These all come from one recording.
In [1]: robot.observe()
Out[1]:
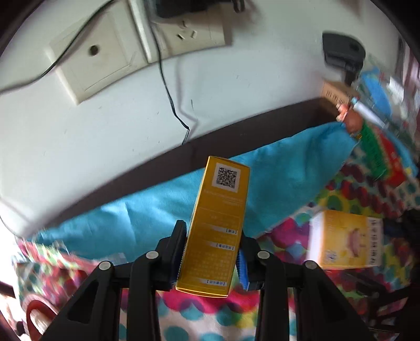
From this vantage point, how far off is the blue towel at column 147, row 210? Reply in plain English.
16.0cm, roughly.

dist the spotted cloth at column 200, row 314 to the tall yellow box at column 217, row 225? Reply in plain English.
Estimated: 9.3cm.

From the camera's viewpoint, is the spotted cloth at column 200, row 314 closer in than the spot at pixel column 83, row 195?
yes

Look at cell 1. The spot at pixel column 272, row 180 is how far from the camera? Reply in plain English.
About 16.0cm.

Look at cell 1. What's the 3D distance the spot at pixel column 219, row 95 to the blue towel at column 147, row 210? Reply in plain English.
Best guess: 16.9cm.

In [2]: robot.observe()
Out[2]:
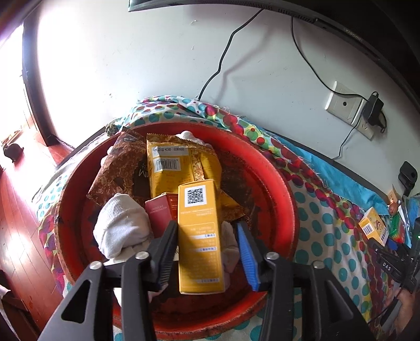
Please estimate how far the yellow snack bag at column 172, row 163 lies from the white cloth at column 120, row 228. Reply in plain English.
They're about 10.6cm apart.

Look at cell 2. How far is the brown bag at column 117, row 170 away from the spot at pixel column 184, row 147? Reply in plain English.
~9.2cm

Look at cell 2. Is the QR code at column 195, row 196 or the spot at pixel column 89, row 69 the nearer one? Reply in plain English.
Pretty sure it's the QR code at column 195, row 196.

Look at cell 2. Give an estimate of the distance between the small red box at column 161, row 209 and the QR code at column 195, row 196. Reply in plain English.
~3.9cm

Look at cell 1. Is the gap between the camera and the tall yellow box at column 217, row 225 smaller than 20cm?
yes

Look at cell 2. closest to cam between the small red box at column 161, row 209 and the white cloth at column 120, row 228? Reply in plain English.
It looks like the white cloth is nearer.

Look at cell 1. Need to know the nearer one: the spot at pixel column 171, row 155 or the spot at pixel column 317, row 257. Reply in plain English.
Closer: the spot at pixel column 317, row 257

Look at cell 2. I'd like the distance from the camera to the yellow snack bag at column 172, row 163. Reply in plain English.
It's 19.8cm away.

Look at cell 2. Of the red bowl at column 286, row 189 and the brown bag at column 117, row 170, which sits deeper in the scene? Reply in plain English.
The red bowl lies farther out.

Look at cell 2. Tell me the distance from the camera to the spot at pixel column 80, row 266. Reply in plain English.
Somewhere near 11.8cm.

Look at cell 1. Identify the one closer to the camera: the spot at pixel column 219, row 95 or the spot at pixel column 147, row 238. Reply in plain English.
It looks like the spot at pixel column 147, row 238 is nearer.

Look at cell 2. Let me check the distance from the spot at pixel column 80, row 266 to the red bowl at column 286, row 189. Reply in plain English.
Roughly 28.7cm.

